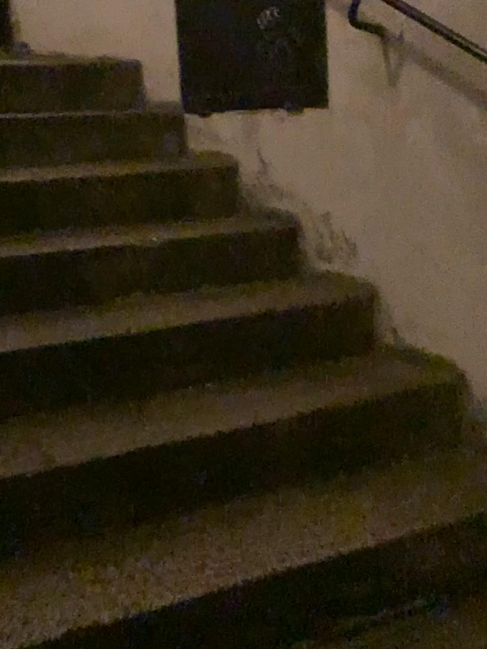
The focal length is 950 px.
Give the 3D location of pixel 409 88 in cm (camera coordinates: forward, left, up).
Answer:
(231, -41, 58)

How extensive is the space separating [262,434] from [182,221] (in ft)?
3.02

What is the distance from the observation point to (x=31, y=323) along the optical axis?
2279 mm

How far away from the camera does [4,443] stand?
196 cm

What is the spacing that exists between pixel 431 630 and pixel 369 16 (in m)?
1.45

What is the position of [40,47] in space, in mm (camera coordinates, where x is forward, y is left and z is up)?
(3986, 883, 1200)

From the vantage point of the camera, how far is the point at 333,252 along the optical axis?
8.76ft

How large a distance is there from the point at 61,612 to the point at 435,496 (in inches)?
33.7

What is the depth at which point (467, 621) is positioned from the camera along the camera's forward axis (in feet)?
6.23

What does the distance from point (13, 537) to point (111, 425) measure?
317mm

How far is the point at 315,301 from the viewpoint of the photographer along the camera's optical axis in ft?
8.30

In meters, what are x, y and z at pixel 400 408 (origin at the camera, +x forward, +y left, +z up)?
(2.32, -0.37, -0.20)

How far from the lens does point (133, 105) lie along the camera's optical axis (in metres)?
3.31

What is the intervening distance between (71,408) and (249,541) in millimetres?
526

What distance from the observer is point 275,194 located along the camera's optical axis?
9.27 ft

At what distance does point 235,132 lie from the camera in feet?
9.66

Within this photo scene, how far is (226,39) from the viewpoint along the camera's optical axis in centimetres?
290
